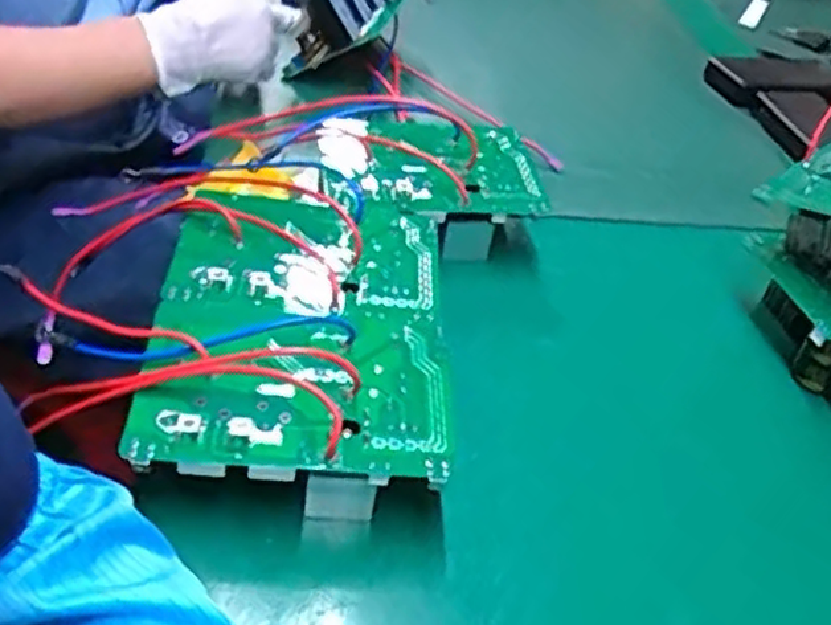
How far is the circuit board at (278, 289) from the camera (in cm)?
48.0
